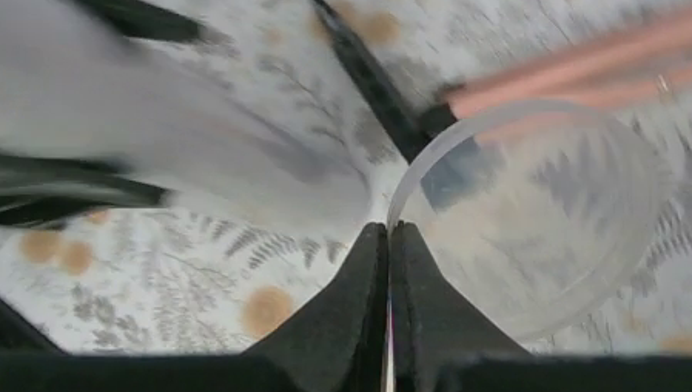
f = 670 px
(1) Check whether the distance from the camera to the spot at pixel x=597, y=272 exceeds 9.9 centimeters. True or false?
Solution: true
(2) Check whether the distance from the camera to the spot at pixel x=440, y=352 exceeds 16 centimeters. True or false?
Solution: false
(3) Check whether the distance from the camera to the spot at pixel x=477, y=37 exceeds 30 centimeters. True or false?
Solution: true
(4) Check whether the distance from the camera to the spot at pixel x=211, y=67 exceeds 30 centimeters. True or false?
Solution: true
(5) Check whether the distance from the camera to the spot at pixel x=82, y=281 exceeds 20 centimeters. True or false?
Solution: true
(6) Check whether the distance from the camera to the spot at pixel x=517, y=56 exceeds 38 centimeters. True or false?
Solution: true
